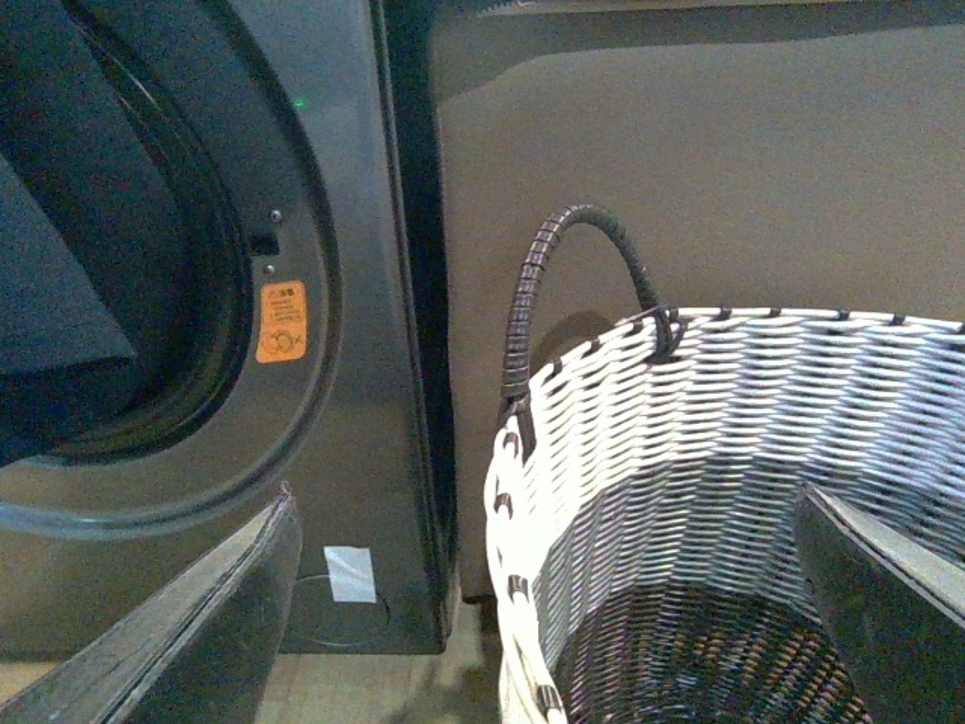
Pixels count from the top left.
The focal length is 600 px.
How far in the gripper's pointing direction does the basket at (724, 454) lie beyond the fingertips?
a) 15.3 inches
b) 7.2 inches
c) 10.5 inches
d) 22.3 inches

c)

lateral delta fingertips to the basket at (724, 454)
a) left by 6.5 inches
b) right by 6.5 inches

b)

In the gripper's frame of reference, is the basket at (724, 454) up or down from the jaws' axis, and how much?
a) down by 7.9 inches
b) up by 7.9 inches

a)

